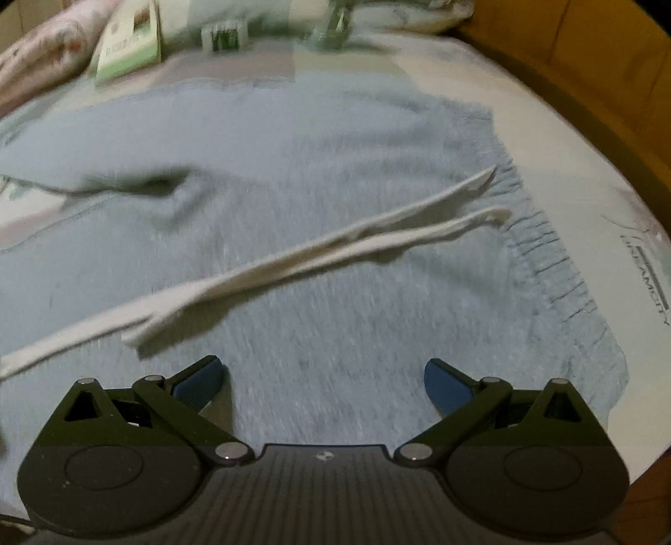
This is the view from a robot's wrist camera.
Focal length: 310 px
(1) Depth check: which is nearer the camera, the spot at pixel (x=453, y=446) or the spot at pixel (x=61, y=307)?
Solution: spot at pixel (x=453, y=446)
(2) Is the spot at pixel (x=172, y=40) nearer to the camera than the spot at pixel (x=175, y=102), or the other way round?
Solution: spot at pixel (x=175, y=102)
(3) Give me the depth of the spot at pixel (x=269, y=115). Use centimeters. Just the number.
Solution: 27.7
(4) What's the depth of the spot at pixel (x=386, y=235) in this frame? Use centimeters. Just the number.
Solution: 17.3
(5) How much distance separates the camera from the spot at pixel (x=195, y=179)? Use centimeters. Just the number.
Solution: 19.3
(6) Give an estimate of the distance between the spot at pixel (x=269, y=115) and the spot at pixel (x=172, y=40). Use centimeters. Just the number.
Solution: 53.3
